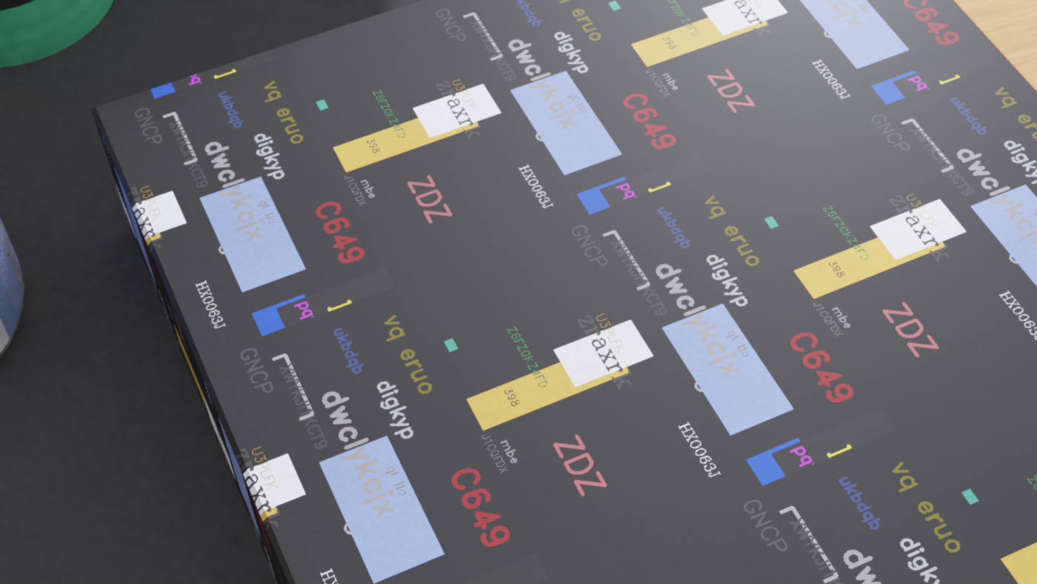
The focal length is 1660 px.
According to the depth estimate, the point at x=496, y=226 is 27.0 centimeters from the camera.
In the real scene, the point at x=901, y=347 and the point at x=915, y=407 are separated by 1.1 centimeters, point to point.
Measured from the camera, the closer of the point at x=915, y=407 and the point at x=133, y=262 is the point at x=915, y=407.
